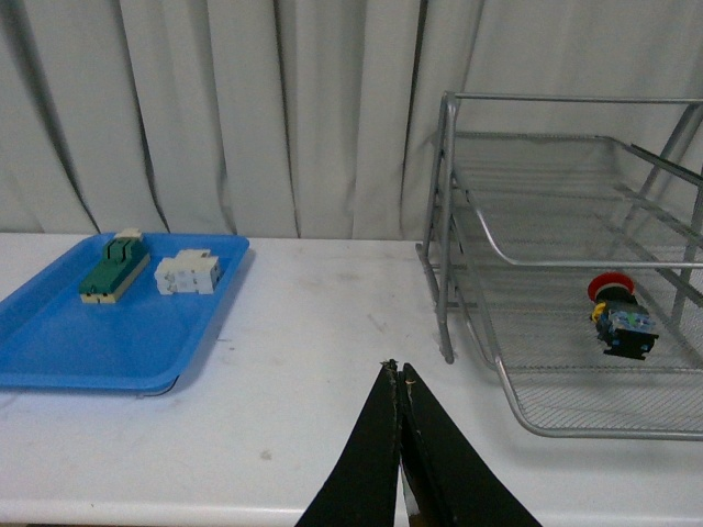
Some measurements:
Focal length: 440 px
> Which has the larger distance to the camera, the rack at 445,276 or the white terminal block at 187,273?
the white terminal block
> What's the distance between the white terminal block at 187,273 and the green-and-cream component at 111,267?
around 11.6 cm
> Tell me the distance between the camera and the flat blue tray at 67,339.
around 50.9 cm
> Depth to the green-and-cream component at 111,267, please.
around 60.1 cm
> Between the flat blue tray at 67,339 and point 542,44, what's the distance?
around 68.9 cm
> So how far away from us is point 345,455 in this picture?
around 7.0 cm
